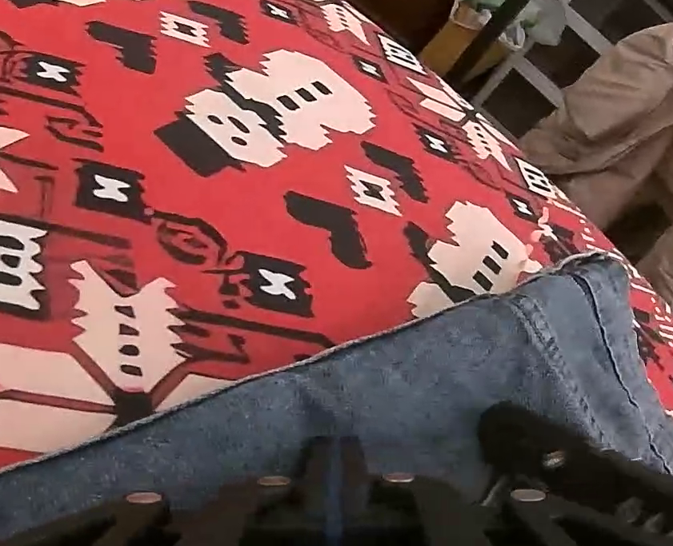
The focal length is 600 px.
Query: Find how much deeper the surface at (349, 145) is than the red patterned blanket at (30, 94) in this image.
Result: Estimated 9.0 cm.
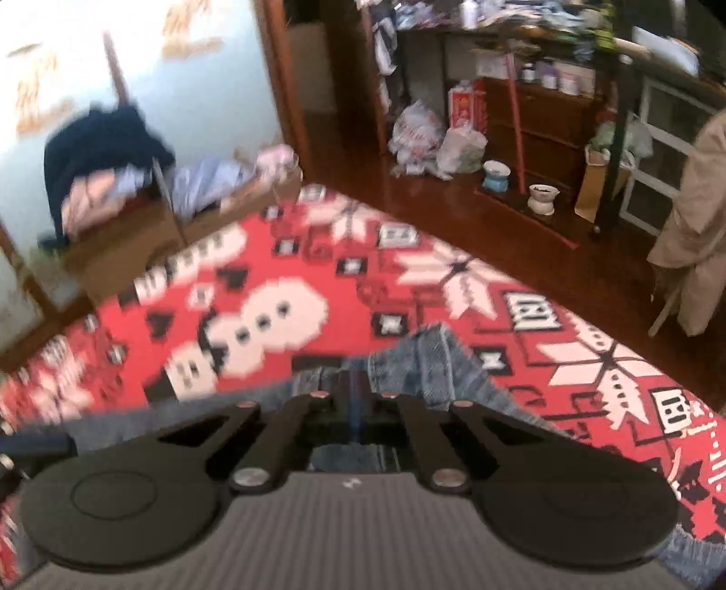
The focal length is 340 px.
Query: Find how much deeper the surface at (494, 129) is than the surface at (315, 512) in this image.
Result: Estimated 120.3 cm.
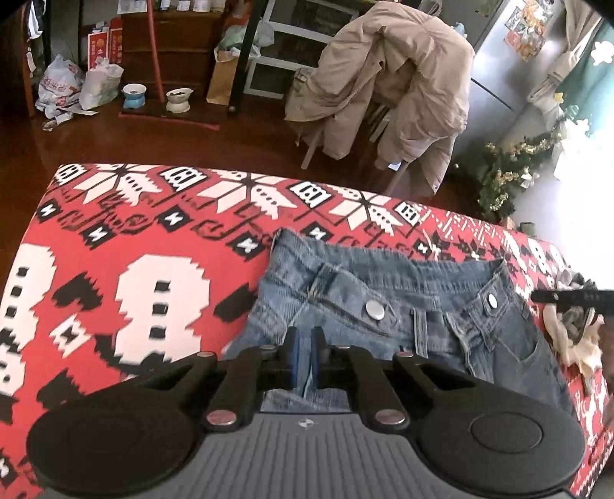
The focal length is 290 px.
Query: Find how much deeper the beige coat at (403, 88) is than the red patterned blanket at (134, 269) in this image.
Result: Estimated 55.0 cm.
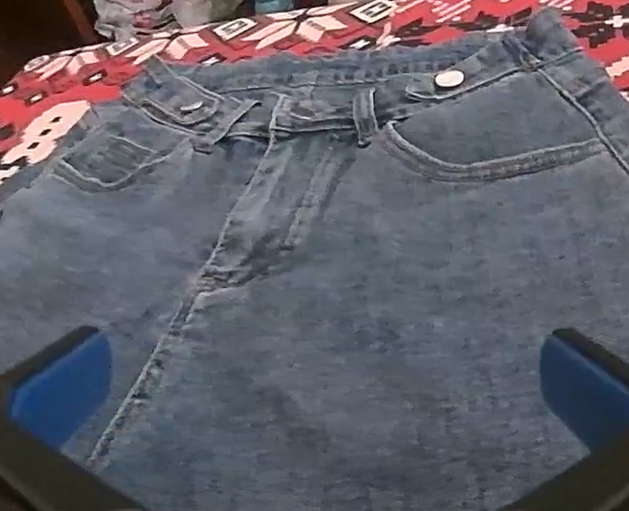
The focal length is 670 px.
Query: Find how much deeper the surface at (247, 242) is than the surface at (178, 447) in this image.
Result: Estimated 6.7 cm.
